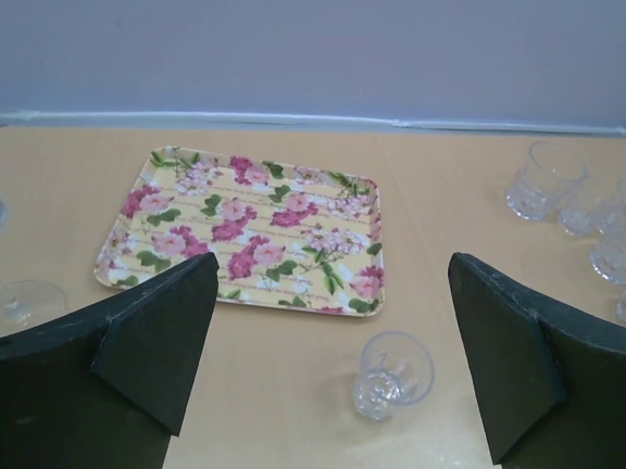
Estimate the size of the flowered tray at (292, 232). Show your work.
Real size ≈ 29.6 cm
Opposite edges: (121, 213), (380, 248)
Size in the image = √((380 − 121)² + (248 − 213)²) = 261 px
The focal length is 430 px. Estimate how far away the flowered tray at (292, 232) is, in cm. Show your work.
Distance from the camera = focal length × real size / size in the image = 430 × 29.6 / 261 = 48.8 cm
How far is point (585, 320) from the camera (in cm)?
8.6
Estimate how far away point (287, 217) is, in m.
0.521
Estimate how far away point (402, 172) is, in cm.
63.4
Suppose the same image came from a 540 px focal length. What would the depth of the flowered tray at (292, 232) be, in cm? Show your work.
Distance from the camera = focal length × real size / size in the image = 540 × 29.6 / 261 = 61.2 cm
